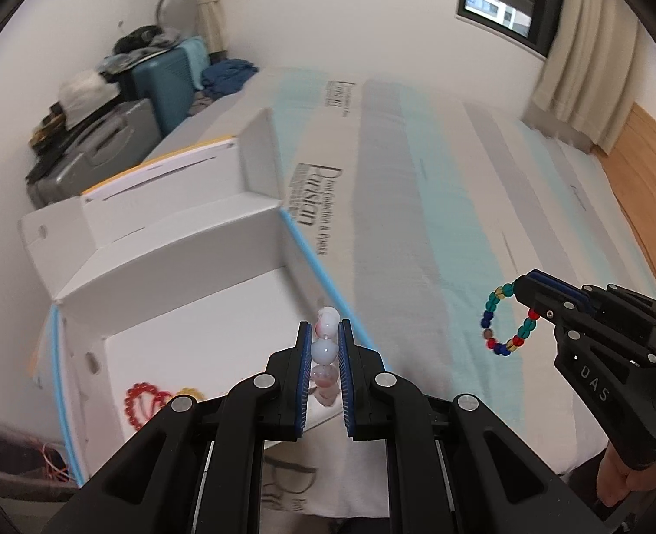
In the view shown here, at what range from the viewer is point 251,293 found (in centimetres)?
37.2

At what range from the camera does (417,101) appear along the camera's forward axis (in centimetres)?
86.0

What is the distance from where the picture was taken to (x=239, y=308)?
35.7cm

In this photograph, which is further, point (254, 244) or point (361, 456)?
point (254, 244)

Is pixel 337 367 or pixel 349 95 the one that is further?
pixel 349 95

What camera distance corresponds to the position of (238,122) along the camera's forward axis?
69.5 cm

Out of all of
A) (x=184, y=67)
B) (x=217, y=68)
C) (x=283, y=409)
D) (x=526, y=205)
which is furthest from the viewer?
(x=217, y=68)

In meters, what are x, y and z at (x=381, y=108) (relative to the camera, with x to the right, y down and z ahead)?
(0.188, -0.547, 0.799)

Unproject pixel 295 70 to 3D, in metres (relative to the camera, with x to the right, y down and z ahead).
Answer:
(-0.135, -0.830, 0.900)

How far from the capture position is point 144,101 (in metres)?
0.565

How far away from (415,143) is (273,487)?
0.838 metres

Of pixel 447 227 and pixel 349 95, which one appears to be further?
pixel 349 95

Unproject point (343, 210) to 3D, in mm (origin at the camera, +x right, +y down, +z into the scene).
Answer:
(30, -106, 496)

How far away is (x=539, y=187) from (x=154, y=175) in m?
1.075

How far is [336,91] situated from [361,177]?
0.522 metres

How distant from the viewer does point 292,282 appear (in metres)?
0.388

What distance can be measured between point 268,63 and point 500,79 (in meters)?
1.059

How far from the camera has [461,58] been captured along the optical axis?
777mm

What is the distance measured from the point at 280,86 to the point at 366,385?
106.7 centimetres

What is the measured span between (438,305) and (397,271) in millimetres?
85

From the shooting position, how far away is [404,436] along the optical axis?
2.05 inches

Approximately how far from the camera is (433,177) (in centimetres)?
59.9

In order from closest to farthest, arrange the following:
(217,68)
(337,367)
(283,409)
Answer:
(283,409) < (337,367) < (217,68)
